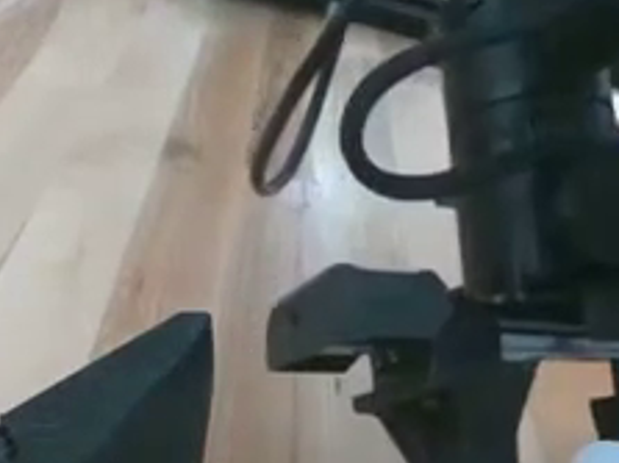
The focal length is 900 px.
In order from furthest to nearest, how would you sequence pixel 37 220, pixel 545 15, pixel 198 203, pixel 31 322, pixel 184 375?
1. pixel 198 203
2. pixel 37 220
3. pixel 31 322
4. pixel 545 15
5. pixel 184 375

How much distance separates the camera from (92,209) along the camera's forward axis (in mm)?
415

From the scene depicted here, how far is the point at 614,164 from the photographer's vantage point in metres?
0.249

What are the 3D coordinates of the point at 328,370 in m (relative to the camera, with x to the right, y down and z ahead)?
(0.006, 0.042, 0.277)

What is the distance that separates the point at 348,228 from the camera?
1.510 feet

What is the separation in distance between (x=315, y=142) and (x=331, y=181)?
41 mm

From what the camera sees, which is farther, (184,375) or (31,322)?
(31,322)

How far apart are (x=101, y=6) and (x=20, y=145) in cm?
21.0

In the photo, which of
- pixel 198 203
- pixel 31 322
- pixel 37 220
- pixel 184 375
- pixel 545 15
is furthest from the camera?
pixel 198 203

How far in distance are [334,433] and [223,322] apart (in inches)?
2.71

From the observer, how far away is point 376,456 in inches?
13.01

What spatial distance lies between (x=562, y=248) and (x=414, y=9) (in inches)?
20.83

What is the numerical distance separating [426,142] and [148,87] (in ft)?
0.579

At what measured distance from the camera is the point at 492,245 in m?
0.271

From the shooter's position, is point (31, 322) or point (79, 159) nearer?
point (31, 322)

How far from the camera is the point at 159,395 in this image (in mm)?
86

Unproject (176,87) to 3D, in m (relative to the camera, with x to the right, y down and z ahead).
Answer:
(-0.080, -0.088, 0.545)

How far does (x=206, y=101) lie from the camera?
542 millimetres

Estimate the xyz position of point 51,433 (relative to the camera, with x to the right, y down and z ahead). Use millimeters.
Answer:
(-21, 16, 74)

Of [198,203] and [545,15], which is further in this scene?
[198,203]

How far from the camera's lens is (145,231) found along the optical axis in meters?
0.411

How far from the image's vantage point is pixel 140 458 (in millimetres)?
82

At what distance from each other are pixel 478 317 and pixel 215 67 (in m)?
0.373
